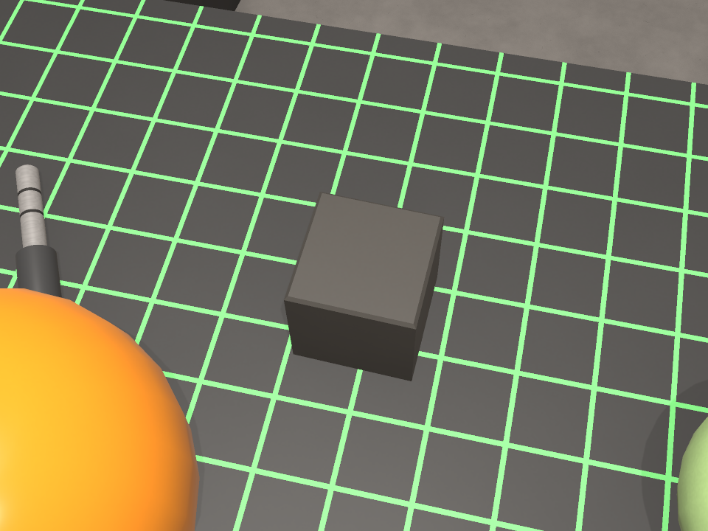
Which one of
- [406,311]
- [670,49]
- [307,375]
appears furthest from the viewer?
[670,49]

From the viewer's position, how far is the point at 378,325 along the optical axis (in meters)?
0.222

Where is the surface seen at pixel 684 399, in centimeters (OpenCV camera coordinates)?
(8.3, 3.4, 24.1)

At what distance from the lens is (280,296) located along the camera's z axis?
25.8cm

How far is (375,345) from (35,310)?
83mm

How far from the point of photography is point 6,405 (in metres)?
0.163

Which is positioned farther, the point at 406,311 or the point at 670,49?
the point at 670,49

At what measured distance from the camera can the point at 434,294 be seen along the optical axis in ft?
0.846

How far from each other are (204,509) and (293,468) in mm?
23

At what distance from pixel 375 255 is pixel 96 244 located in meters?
0.087

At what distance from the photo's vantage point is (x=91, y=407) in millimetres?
170

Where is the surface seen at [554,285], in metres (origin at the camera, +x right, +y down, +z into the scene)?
(0.054, 0.005, 0.259)

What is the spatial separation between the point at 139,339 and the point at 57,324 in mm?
73

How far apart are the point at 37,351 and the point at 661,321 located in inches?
6.30

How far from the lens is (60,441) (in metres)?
0.164

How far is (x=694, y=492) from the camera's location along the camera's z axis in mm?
195

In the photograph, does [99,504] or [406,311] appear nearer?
[99,504]

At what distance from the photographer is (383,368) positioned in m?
0.242

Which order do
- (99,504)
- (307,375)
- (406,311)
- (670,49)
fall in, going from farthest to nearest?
1. (670,49)
2. (307,375)
3. (406,311)
4. (99,504)

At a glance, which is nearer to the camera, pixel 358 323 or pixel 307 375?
pixel 358 323

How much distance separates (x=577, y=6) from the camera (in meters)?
1.441

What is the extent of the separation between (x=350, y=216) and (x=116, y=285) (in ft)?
0.237

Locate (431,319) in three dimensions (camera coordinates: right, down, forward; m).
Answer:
(0.021, 0.014, 0.254)
